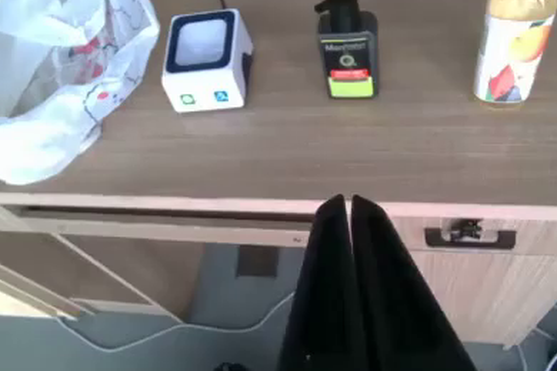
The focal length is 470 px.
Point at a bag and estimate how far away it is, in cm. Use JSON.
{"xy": [56, 39], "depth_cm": 69.4}
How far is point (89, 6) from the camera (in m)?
0.660
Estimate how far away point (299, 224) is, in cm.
61.0
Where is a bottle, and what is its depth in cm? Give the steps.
Location: (523, 3)
Edge pixels: (483, 35), (545, 46)
Span in the image = sqrt((545 - 483)^2 + (46 - 35)^2) = 63 px
Actual span ≈ 6.0 cm
Depth = focal length * actual span / span in the image = 470 * 6.0 / 63 = 44.8 cm
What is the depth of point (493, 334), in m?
0.911
